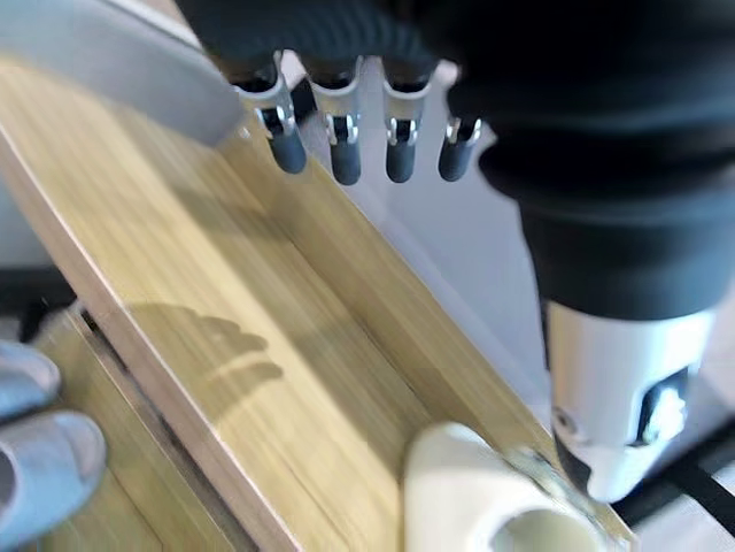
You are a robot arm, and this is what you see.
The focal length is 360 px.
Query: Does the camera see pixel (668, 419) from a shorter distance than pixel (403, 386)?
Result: Yes
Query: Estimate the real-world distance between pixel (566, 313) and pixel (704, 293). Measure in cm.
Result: 2.4 centimetres
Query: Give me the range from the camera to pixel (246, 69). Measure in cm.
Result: 10.1 centimetres
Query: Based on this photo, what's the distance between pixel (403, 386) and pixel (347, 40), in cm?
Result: 39.0 centimetres
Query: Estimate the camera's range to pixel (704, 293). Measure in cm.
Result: 6.7 centimetres
